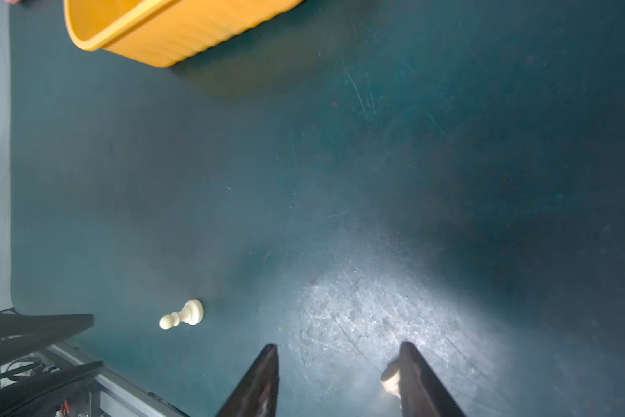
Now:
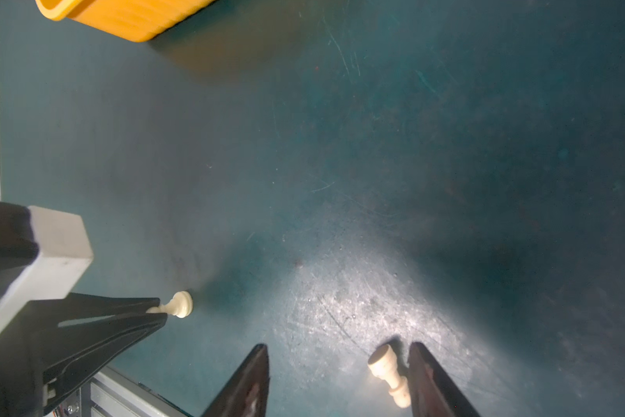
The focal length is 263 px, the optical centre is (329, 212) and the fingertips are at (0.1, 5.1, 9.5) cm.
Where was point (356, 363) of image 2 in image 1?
[369, 379]
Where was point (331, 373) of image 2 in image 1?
[344, 388]
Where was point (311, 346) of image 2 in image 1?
[325, 361]
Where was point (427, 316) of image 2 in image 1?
[436, 337]
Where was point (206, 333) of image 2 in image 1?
[220, 345]
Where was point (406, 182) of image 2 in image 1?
[417, 214]
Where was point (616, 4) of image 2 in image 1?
[604, 69]
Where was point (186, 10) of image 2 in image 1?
[210, 42]
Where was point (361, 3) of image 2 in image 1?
[377, 48]
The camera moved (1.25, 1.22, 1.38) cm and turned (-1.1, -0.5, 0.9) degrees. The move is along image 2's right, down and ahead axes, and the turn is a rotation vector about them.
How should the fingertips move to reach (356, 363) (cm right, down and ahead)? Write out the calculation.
Same point in image 1: (369, 379)
Lens distortion: small
Corrected for the turn = (369, 379) rotated by (1.1, 0.5, -0.9) degrees = (373, 372)
Shift in x = 373 - 356 = 17 px
Pixels from centre = 373 - 329 = 44 px
Depth = (focal length · move right - pixels from centre · move ahead) / shift = (263 · 1.25 - 44 · 1.38) / 17 = (328.75 - 60.72) / 17 = 268.03 / 17 = 15.8 cm
Right of the camera ≈ 1.6 cm
Down from the camera ≈ 8.5 cm
From the fingertips = (right, down, depth) - fingertips = (1.6, 8.5, 15.8) - (0.1, 5.1, 9.5) = (1.5, 3.4, 6.3) cm
Would closing now pinch that exact spot? no
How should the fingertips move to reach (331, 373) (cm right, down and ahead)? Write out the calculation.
Same point in image 1: (344, 388)
Lens distortion: small
Corrected for the turn = (344, 388) rotated by (1.1, 0.5, -0.9) degrees = (349, 381)
Shift in x = 349 - 331 = 18 px
Pixels from centre = 349 - 329 = 20 px
Depth = (focal length · move right - pixels from centre · move ahead) / shift = (263 · 1.25 - 20 · 1.38) / 18 = (328.75 - 27.6) / 18 = 301.15 / 18 = 16.7 cm
Right of the camera ≈ 0.2 cm
Down from the camera ≈ 9.6 cm
From the fingertips = (right, down, depth) - fingertips = (0.2, 9.6, 16.7) - (0.1, 5.1, 9.5) = (0.1, 4.5, 7.2) cm
Would closing now pinch that exact spot? no
